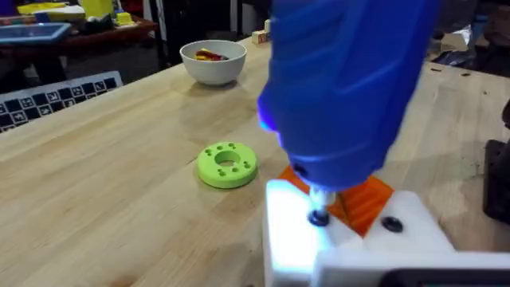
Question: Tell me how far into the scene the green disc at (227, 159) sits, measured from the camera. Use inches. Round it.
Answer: 18 in

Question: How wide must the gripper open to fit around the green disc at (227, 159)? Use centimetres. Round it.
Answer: 8 cm

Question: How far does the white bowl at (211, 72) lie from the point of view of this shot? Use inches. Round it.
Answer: 24 in

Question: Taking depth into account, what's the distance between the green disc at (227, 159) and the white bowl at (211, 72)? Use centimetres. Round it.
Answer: 25 cm

